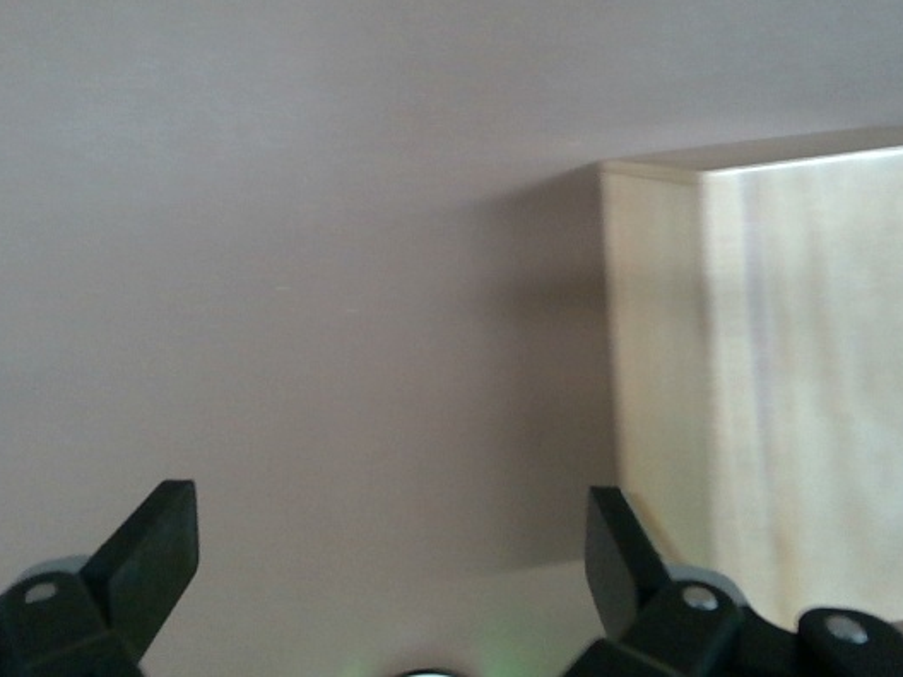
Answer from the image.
* **the block z-depth:** 17 in
* **Wrist-cam up/down from the gripper's centerline toward the block:** up
